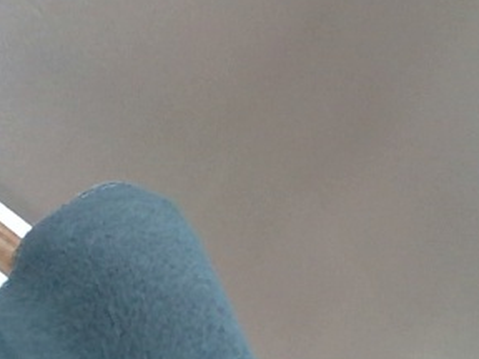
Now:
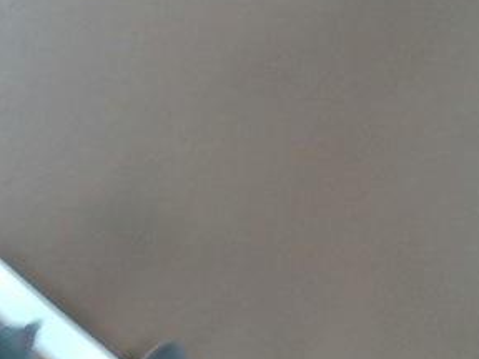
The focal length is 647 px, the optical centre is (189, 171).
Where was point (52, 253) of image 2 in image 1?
out of view
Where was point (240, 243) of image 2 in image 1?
[201, 105]
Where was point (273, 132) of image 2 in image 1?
out of view
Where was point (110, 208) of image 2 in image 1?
[38, 56]
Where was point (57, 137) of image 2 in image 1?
out of view
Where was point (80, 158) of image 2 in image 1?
out of view
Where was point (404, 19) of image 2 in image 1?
out of view
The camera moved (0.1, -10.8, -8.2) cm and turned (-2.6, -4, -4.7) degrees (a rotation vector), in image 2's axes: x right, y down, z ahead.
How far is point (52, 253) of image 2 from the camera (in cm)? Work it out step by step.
In image 1: out of view, so can't triangulate
Depth by eye ≈ 41.6 cm
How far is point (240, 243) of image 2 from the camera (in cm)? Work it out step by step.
In image 1: (201, 105)
Lens distortion: small
With the camera's turn undone = (201, 105) rotated by (2.6, 4, 4.7) degrees = (253, 78)
Parallax in y = 78 - 243 = -165 px
Pixels from centre = 78 - 171 = -93 px
Depth = (focal length · move down - pixels from centre · move ahead) / parallax = (647 · (-10.8) - (-93) · (-8.2)) / (-165) = (-6987.6 - 762.6) / (-165) = -7750.2 / (-165) = 47.0 cm
